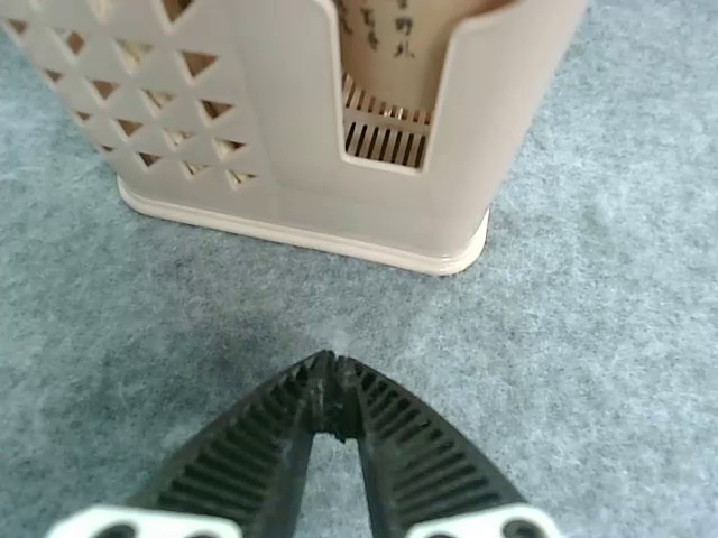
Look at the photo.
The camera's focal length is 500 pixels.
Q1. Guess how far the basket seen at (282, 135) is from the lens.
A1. 137 mm.

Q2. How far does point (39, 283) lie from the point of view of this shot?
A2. 180 mm.

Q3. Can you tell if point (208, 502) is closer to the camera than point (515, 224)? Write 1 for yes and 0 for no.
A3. 1

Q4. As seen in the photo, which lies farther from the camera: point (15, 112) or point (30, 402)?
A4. Point (15, 112).

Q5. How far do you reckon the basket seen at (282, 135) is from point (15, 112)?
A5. 150 mm.

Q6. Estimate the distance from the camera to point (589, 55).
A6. 241 mm.

